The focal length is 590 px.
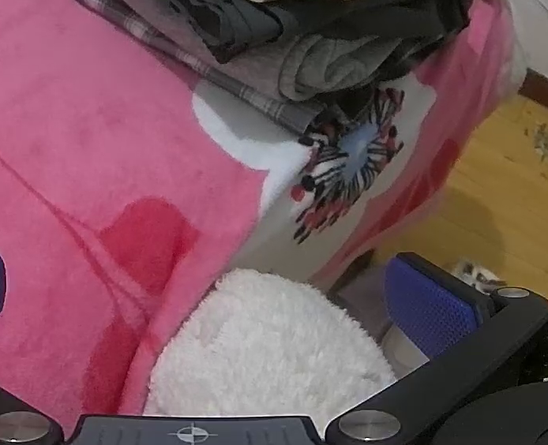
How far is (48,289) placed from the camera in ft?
0.84

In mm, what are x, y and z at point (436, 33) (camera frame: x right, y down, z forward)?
(120, -132, 406)

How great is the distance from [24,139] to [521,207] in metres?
0.97

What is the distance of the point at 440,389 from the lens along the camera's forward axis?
7.2 cm

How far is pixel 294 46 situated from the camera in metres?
0.33

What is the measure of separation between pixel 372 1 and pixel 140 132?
15.7 centimetres

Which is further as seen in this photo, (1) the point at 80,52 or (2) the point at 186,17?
(1) the point at 80,52

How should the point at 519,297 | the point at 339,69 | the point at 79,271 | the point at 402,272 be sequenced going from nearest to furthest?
the point at 519,297
the point at 402,272
the point at 79,271
the point at 339,69

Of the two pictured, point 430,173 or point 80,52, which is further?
point 430,173

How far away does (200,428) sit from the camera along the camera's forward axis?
6.5cm

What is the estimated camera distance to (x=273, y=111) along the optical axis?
0.35m

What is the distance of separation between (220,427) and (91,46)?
1.217 ft

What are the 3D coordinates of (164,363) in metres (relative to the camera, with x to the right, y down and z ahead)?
(-0.047, 0.064, 0.260)

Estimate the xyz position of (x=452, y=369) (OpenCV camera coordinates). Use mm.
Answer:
(24, 20, 76)

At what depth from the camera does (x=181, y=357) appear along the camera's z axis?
0.26 metres

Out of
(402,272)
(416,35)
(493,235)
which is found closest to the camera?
(402,272)

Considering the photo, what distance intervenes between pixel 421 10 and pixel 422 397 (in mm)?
355

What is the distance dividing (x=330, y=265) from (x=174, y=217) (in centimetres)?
22.1

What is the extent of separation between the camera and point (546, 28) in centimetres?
121.5

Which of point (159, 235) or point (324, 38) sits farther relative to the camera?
point (324, 38)

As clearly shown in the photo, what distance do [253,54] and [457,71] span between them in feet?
0.78

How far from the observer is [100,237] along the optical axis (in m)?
0.28

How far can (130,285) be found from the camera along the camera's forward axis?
0.27 meters
